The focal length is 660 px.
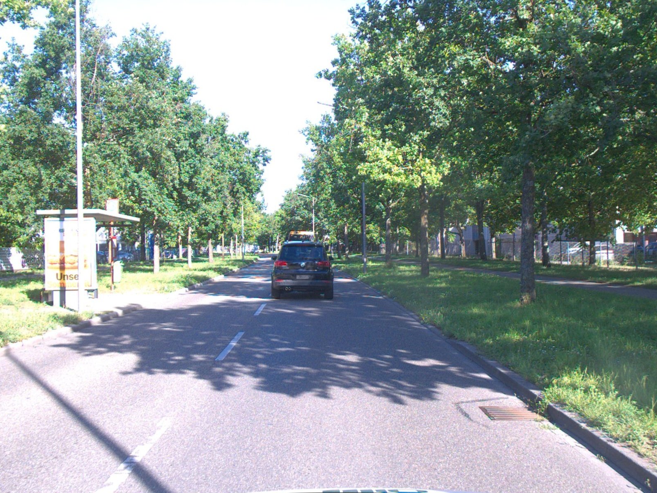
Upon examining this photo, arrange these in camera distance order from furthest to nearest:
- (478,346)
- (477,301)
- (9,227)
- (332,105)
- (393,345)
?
(9,227), (332,105), (477,301), (393,345), (478,346)

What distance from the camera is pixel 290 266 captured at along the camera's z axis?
18549 mm

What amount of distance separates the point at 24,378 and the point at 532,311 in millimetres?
9229

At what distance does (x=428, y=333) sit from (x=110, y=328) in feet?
21.8

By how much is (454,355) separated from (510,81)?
5.81 metres

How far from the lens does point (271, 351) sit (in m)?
9.80

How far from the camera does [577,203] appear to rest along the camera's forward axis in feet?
128

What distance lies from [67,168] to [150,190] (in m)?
9.93

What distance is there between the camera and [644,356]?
819 cm

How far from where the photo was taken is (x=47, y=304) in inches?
710

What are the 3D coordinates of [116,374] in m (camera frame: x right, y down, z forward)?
(-2.67, 1.53, 8.40)

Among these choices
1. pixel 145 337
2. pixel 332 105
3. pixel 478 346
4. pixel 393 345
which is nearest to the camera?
pixel 478 346

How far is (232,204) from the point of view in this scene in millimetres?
58843

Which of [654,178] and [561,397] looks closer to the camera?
[561,397]

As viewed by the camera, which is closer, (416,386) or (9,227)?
(416,386)

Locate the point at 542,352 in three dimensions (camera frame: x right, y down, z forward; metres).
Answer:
(2.88, 1.36, 8.87)

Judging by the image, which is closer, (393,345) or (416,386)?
(416,386)

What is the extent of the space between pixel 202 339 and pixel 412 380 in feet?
15.7

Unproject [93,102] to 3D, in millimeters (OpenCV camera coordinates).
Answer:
(-8368, -4883, 23732)

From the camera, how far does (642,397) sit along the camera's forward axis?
5.86 m

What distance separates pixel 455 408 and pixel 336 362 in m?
2.76

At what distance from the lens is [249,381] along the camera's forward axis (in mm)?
7679

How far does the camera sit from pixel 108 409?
652 cm
